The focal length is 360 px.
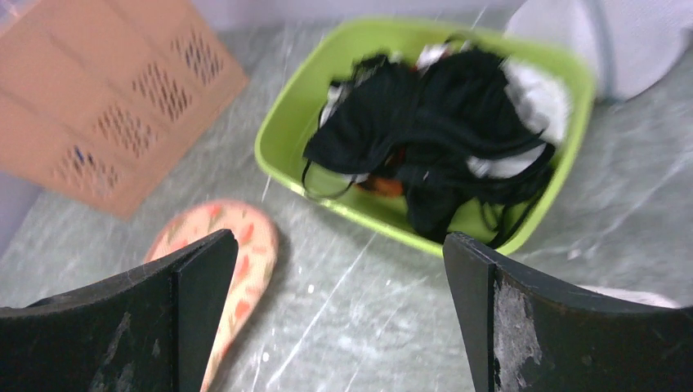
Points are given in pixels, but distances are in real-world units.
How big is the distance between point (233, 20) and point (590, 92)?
66.1 cm

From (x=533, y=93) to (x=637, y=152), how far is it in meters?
0.135

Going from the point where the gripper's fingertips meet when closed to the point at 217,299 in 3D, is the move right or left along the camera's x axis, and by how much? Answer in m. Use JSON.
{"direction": "left", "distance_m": 0.044}

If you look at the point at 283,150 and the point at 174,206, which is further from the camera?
the point at 174,206

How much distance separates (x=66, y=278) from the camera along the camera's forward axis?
1.870 ft

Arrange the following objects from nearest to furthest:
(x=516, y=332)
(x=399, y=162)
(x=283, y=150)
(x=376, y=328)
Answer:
(x=516, y=332)
(x=399, y=162)
(x=376, y=328)
(x=283, y=150)

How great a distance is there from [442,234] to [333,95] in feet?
0.887

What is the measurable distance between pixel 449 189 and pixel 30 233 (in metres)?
0.753

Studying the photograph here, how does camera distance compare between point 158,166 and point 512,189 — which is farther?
point 158,166

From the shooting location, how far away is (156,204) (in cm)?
58.1

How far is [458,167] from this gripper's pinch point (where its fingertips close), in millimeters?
241

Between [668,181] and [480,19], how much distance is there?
13.52 inches

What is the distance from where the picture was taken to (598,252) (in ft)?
1.204

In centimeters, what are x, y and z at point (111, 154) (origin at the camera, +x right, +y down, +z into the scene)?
(-36.0, -5.9, 52.3)

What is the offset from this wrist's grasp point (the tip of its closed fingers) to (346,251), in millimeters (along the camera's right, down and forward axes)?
(-3, 53, 300)

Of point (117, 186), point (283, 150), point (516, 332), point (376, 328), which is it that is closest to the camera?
point (516, 332)

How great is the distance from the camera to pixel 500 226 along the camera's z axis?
1.287 feet

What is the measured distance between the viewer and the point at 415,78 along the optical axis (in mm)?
362

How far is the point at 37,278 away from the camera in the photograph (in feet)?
1.936

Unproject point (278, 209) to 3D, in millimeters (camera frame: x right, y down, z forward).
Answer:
(-107, 22, 507)

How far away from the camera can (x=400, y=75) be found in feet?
1.285

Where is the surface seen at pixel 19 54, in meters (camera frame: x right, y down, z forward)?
(-0.377, -0.158, 0.397)

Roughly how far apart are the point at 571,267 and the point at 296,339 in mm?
316

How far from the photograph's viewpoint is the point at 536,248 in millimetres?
386

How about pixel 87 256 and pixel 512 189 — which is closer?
pixel 512 189

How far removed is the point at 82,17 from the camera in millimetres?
423

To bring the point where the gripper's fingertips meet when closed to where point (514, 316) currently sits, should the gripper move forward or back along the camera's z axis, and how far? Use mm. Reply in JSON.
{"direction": "back", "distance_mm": 65}
